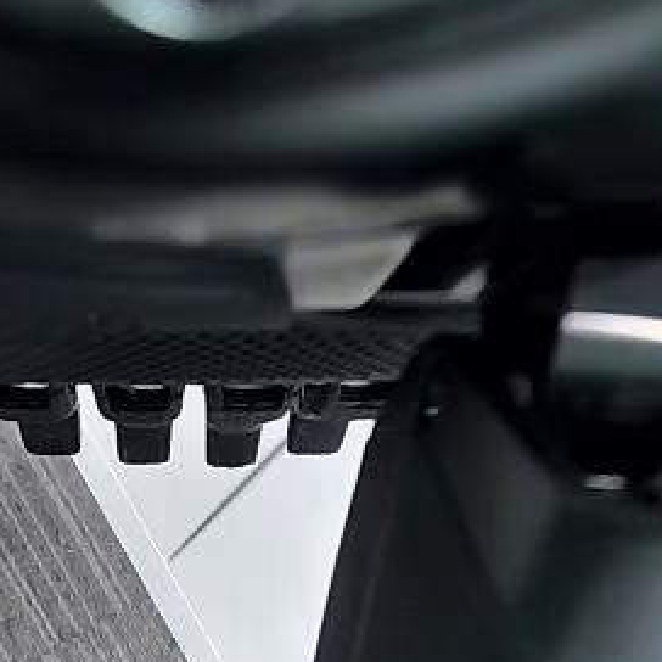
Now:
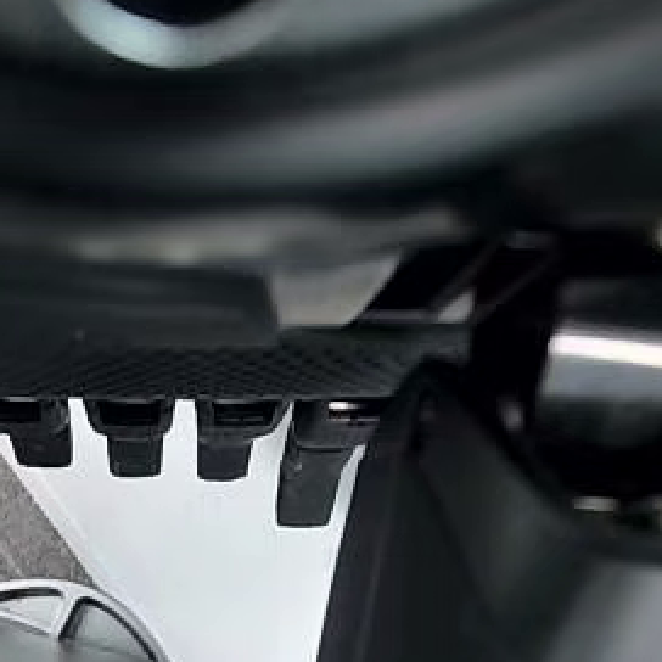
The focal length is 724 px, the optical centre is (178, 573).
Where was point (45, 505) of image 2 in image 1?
[164, 612]
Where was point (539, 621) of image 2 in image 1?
on the gripper
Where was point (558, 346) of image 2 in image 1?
moved
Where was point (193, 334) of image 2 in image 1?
on the gripper
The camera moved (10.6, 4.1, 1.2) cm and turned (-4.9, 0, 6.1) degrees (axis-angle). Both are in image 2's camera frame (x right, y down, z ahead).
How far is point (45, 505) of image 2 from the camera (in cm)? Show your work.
Same point in image 1: (164, 612)
Lens distortion: small
Corrected for the turn = (164, 612) rotated by (4.9, 0, -6.1) degrees = (165, 551)
Parallax in x = 165 - 45 = 120 px
Pixels from centre = 165 - 178 = -13 px
Depth = (focal length · move right - pixels from centre · move ahead) / parallax = (724 · 10.6 - (-13) · 1.2) / 120 = (7674.4 - (-15.6)) / 120 = 7690 / 120 = 64.1 cm
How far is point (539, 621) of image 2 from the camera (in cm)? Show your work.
Same point in image 1: it moves with the camera, so can't triangulate
Depth ≈ 3.9 cm
